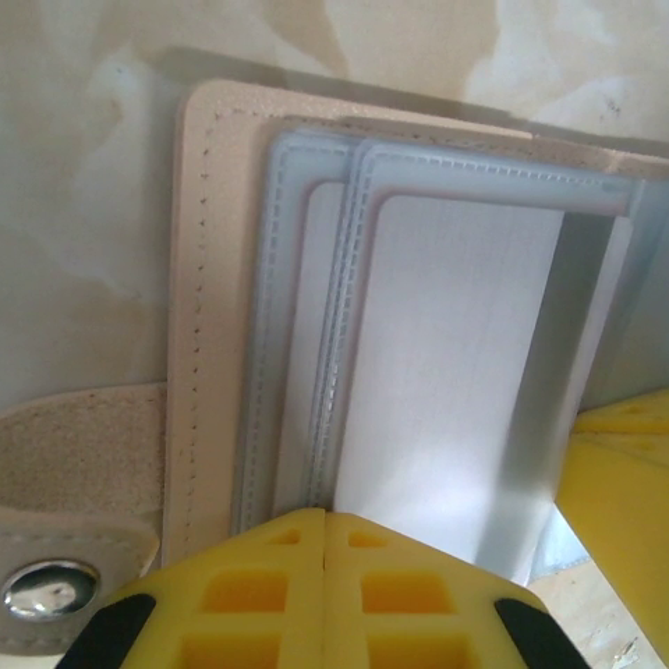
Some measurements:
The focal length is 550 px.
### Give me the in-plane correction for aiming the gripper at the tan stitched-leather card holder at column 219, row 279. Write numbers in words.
Left: one centimetre, up: five centimetres

